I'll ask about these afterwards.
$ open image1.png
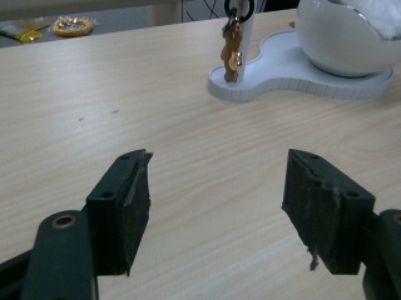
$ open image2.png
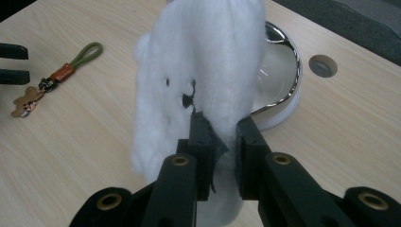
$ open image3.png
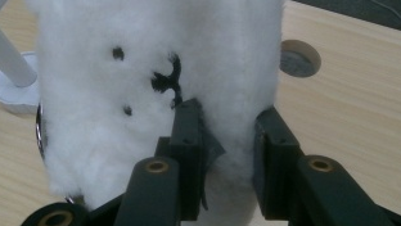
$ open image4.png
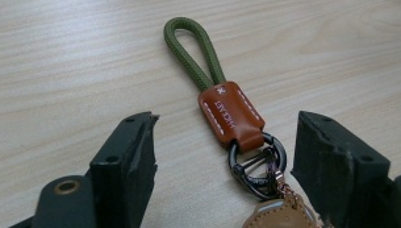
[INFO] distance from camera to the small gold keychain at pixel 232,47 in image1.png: 0.27 metres.
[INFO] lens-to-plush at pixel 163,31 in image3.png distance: 0.09 metres.
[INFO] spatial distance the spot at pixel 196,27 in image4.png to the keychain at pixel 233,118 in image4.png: 0.08 metres.
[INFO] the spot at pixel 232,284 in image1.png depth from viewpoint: 0.16 metres.
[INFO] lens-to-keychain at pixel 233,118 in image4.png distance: 0.14 metres.
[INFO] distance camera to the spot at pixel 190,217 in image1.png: 0.19 metres.
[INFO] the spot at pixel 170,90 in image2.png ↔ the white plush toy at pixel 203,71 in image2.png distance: 0.05 metres.
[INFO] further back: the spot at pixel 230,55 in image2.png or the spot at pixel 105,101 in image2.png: The spot at pixel 105,101 in image2.png.
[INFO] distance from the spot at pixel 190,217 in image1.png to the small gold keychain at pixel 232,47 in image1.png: 0.18 metres.
